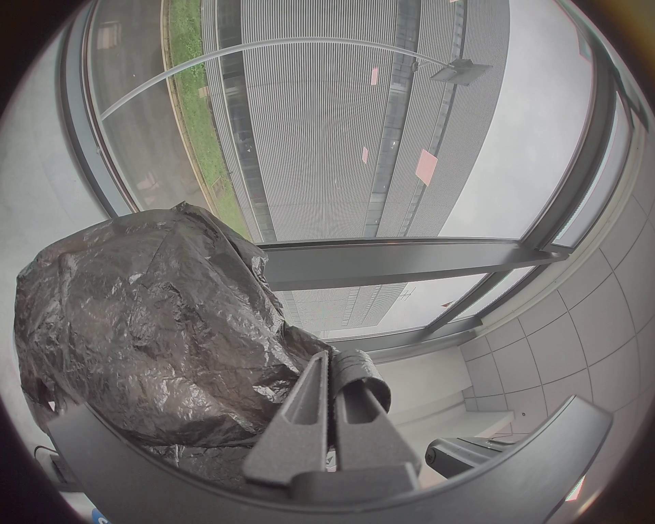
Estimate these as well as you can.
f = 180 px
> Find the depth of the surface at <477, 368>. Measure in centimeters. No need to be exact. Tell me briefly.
Roughly 190cm from the viewpoint.
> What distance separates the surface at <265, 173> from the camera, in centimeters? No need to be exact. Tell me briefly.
Looks like 46cm.
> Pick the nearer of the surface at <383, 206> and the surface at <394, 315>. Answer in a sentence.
It's the surface at <383, 206>.
